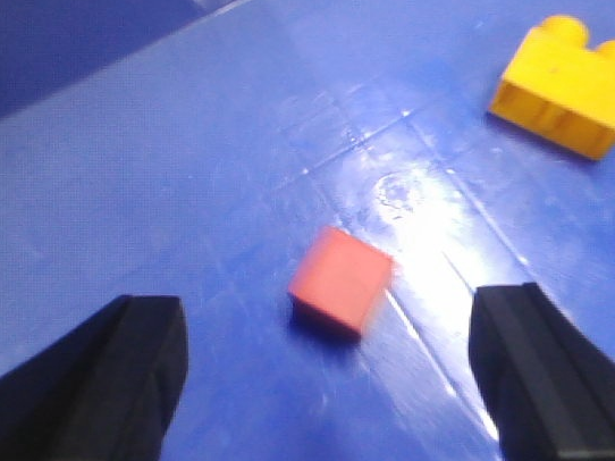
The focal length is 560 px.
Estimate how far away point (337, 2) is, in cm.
33.8
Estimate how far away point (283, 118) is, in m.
0.308
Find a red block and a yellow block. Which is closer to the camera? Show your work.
Red block: at (344, 275), depth ~ 23.2 cm
Yellow block: at (575, 94), depth ~ 26.5 cm
Depths: 23.2 < 26.5
Closer: red block
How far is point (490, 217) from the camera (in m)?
0.274
